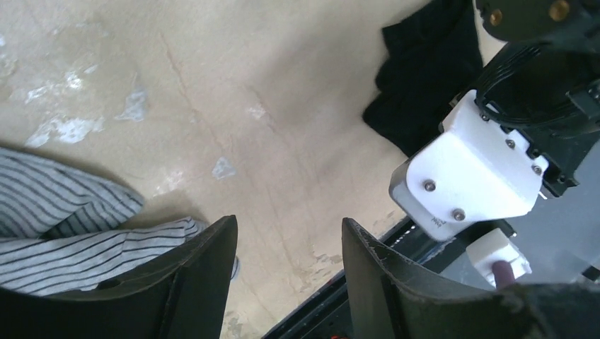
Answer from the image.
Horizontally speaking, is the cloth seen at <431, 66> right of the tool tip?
Yes
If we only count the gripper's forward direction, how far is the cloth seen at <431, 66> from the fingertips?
5.9 inches forward.
